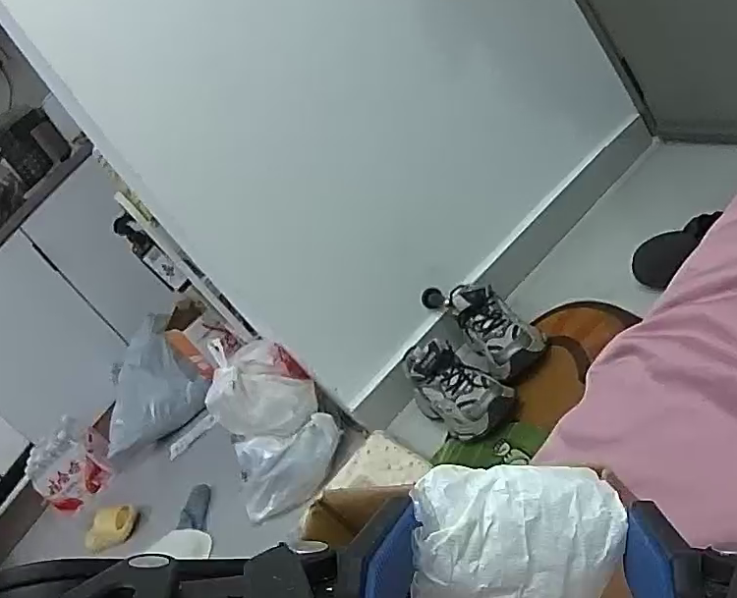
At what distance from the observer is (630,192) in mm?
1417

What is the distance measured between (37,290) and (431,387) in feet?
4.990

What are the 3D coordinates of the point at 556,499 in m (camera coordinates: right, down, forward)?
(0.033, 0.036, 0.124)

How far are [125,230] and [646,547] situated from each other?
58.59 inches

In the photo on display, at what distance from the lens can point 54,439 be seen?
2014 mm

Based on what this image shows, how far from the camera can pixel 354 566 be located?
10.3 centimetres

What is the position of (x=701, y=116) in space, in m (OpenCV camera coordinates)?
(0.664, -0.385, 1.357)

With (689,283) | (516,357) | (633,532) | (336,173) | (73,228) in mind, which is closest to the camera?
(633,532)

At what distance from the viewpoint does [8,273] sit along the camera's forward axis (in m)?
2.100

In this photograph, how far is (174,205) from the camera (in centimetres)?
118.3

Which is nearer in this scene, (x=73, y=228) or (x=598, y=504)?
(x=598, y=504)

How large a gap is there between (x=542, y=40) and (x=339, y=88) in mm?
440

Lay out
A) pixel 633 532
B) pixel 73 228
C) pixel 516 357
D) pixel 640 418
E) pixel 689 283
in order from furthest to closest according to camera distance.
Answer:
pixel 73 228
pixel 516 357
pixel 689 283
pixel 640 418
pixel 633 532

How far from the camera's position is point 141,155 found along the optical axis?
114.3cm

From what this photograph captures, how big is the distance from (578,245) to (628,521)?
4.359ft

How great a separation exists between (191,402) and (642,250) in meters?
1.255

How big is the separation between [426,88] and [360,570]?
1.281m

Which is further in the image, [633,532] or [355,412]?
[355,412]

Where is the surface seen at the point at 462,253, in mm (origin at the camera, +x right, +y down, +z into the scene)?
(178, -87, 1396)

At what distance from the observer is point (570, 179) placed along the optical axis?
56.99 inches

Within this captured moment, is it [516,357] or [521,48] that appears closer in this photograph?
[516,357]

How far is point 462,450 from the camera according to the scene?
114.0cm

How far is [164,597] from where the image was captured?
0.084m
